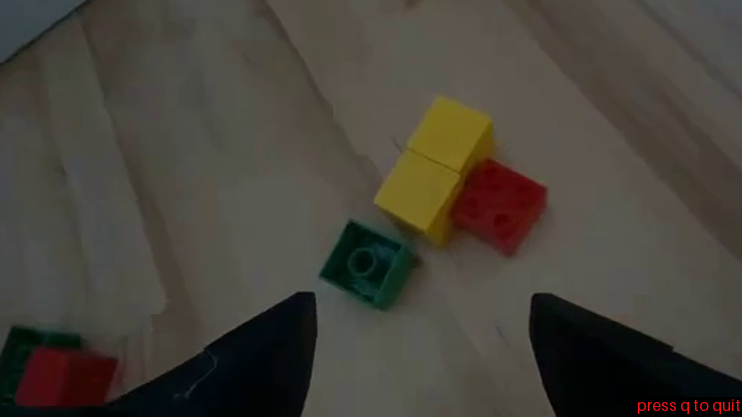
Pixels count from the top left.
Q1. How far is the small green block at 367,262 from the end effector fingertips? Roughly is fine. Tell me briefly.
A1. Measured from the fingertips, the small green block at 367,262 is 11 centimeters away.

